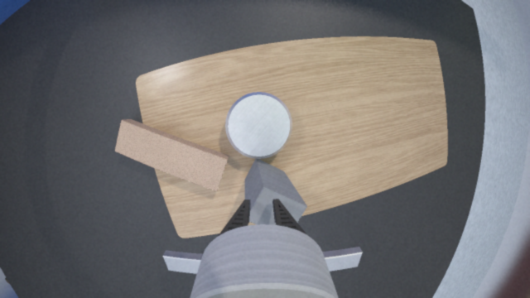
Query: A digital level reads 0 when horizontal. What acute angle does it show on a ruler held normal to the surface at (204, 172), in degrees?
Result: ~90 deg
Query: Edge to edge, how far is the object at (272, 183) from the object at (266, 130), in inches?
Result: ~0.2 in
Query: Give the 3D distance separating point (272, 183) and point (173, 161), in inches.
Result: ~5.6 in
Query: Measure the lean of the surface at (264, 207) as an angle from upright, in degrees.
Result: ~90 deg
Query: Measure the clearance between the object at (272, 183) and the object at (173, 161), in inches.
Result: ~1.3 in
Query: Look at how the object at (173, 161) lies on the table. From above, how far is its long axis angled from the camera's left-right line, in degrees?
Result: ~21 deg
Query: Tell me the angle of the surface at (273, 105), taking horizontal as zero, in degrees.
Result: ~0 deg
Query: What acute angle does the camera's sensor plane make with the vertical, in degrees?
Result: ~79 deg
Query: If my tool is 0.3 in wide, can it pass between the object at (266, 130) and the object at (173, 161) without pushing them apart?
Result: yes
